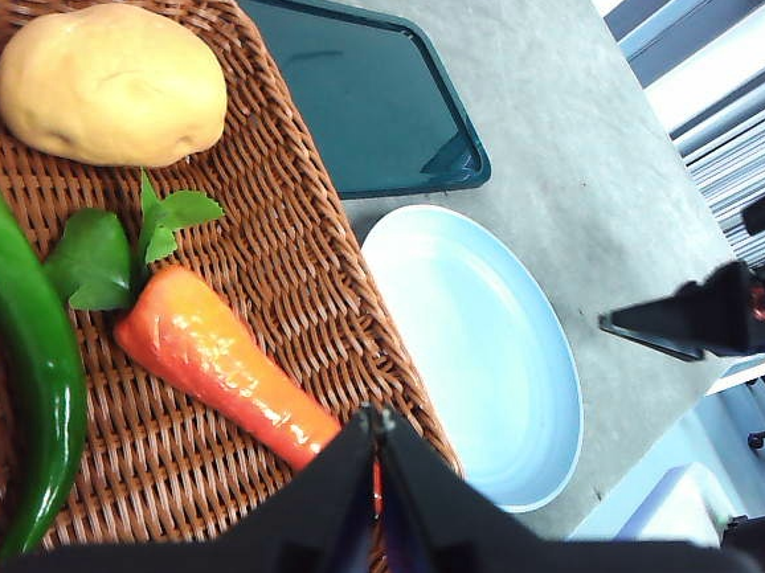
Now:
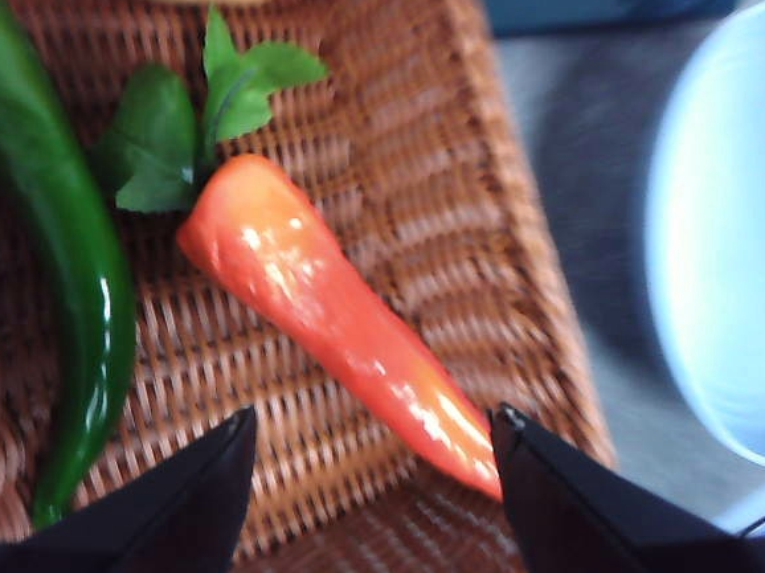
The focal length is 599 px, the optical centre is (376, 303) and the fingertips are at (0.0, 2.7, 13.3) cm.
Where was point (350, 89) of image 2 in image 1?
[234, 227]
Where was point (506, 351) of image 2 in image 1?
[376, 402]
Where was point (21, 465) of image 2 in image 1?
out of view
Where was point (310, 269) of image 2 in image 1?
[231, 344]
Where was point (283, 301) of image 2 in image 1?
[211, 369]
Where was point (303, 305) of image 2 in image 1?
[227, 372]
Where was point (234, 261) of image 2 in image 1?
[172, 340]
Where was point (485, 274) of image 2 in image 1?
[354, 347]
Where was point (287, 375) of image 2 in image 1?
[203, 446]
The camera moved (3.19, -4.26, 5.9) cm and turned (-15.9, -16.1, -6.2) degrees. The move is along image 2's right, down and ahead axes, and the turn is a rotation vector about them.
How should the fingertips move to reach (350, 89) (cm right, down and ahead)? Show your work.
In image 1: (234, 227)
Lens distortion: small
With the camera's turn undone = (234, 227) rotated by (15.9, 16.1, 6.2) degrees = (420, 44)
Parallax in x = 420 − 350 = 70 px
Pixels from centre = 420 − 376 = 44 px
Depth = (focal length × move right − pixels from centre × move ahead) / parallax = (599 × 3.19 − 44 × 5.9) / 70 = (1910.81 − 259.6) / 70 = 1651.21 / 70 = 23.6 cm
Right of the camera = (x − centre x) × depth / focal length = (350 − 376) × 23.6 / 599 = -1.0 cm
Down from the camera = (y − centre y) × depth / focal length = (89 − 303) × 23.6 / 599 = -8.4 cm
Offset = (right, down, depth) − fingertips = (-1.0, -8.4, 23.6) − (0.0, 2.7, 13.3) = (-1.0, -11.1, 10.3) cm
Would the fingertips close on that exact spot? no
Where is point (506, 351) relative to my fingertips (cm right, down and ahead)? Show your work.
In image 1: (376, 402)
Lens distortion: small
With the camera's turn undone = (376, 402) rotated by (15.9, 16.1, 6.2) degrees = (547, 243)
Parallax in y = 243 − 351 = -108 px
Pixels from centre = 243 − 303 = -60 px
Depth = (focal length × move down − pixels from centre × move ahead) / parallax = (599 × (-4.26) − (-60) × 5.9) / (-108) = (-2551.74 − (-354)) / (-108) = -2197.74 / (-108) = 20.3 cm
Right of the camera = (x − centre x) × depth / focal length = (506 − 376) × 20.3 / 599 = 4.4 cm
Down from the camera = (y − centre y) × depth / focal length = (351 − 303) × 20.3 / 599 = 1.6 cm
Offset = (right, down, depth) − fingertips = (4.4, 1.6, 20.3) − (0.0, 2.7, 13.3) = (4.4, -1.1, 7.0) cm
Would the fingertips close on that exact spot? no
